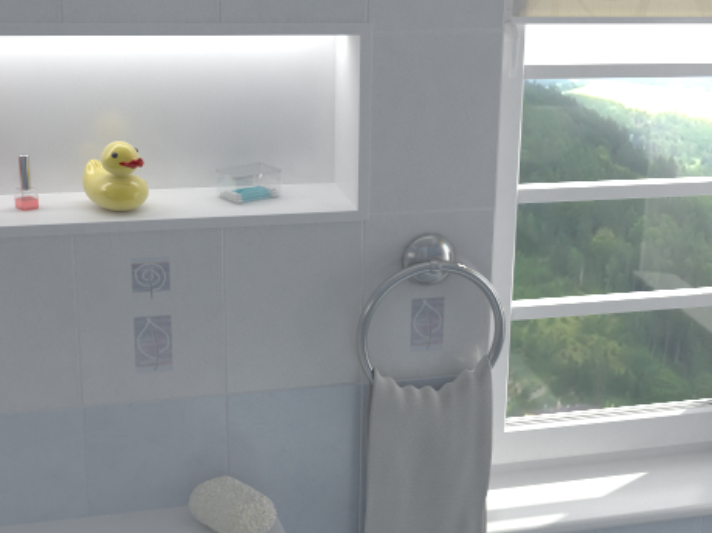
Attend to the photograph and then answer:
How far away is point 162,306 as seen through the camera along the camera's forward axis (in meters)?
2.48

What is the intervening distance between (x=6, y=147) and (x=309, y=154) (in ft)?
1.78

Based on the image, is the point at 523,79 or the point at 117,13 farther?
the point at 523,79

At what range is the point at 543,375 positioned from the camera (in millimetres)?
2936

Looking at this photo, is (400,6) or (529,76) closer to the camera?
(400,6)

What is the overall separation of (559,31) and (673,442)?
38.6 inches

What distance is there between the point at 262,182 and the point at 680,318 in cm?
101

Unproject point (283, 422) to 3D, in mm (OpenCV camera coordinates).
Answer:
(-135, 292, 2603)

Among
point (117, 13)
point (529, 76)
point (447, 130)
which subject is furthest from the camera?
point (529, 76)

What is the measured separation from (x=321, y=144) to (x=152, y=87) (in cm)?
33

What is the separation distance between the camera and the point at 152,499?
2590 mm

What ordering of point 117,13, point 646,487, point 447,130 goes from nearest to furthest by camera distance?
point 117,13, point 447,130, point 646,487

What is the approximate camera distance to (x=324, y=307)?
255cm

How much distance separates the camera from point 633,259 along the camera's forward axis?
290 centimetres

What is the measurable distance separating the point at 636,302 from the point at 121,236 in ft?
3.71

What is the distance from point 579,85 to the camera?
275cm

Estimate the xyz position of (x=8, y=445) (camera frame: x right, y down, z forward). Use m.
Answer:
(-0.61, 0.32, 2.50)

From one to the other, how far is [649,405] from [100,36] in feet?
4.64

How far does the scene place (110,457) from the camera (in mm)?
2546

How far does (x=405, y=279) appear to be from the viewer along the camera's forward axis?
252 cm

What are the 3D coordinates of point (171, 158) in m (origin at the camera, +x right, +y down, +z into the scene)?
(-0.34, -0.20, 2.60)

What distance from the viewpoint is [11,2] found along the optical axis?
2265mm
